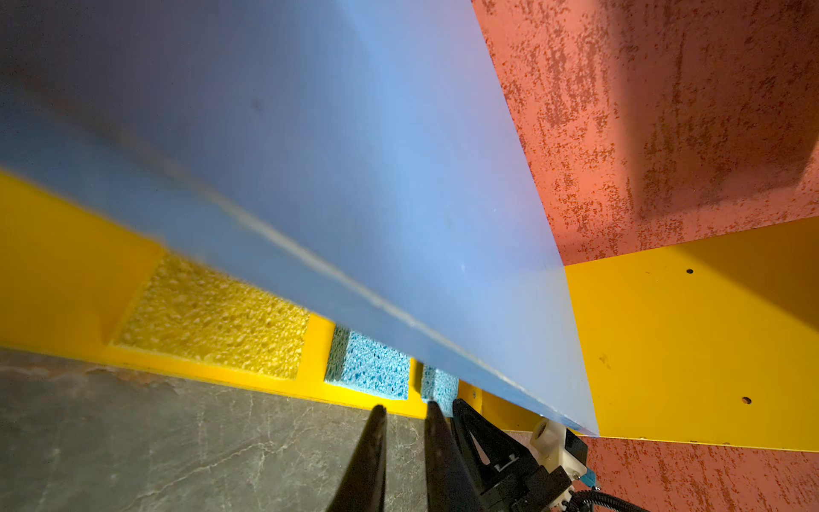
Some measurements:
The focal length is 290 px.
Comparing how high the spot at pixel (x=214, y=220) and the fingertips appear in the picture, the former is higher.
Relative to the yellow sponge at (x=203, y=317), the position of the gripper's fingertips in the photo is lower.
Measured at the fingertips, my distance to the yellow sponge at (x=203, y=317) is 9.5 centimetres.
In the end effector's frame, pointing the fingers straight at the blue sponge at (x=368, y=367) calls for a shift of 2.7 centimetres left and 6.9 centimetres down.
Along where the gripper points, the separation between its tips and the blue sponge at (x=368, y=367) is 8.4 centimetres.
